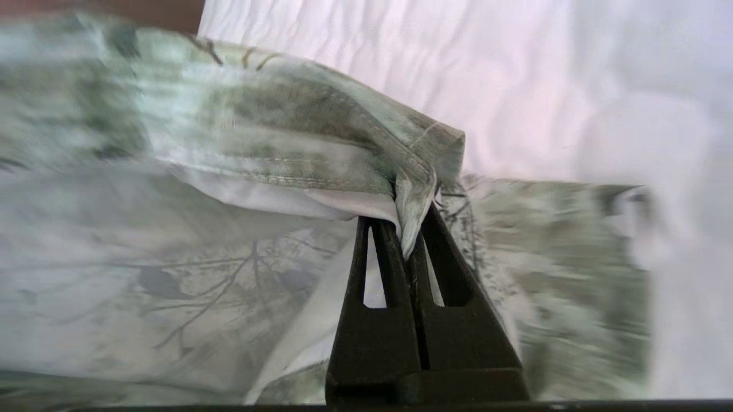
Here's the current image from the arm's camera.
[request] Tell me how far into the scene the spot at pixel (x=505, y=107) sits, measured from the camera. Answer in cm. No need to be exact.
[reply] 25 cm
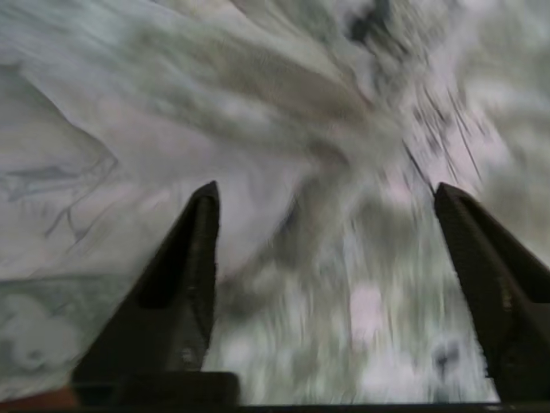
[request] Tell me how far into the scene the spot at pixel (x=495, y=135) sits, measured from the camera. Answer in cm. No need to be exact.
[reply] 20 cm
